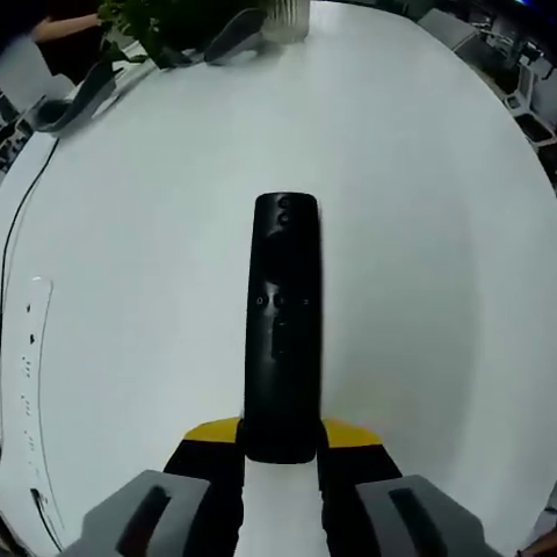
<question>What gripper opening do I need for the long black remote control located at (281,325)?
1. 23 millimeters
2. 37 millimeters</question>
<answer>2</answer>
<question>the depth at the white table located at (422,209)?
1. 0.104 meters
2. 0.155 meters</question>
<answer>2</answer>
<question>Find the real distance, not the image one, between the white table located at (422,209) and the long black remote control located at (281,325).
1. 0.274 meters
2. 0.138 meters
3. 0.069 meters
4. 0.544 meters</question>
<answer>2</answer>
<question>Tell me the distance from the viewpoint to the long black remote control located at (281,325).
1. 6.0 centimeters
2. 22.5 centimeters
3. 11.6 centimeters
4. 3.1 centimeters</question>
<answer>3</answer>
